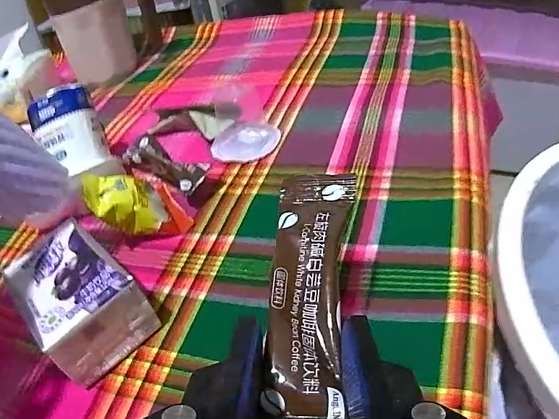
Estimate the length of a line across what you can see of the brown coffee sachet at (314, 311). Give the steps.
True size ≈ 2.1 cm
Edge pixels: (268, 310), (340, 313)
Size in the image = sqrt((340 - 268)^2 + (313 - 310)^2) = 72 px
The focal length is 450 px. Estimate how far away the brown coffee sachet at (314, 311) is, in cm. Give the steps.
Depth = focal length * true size / size in the image = 450 * 2.1 / 72 = 13.1 cm
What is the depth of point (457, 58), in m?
0.35
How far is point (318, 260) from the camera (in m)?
0.14
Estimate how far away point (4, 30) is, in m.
1.15
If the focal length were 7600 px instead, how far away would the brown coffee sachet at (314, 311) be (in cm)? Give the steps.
Depth = focal length * true size / size in the image = 7600 * 2.1 / 72 = 221.7 cm
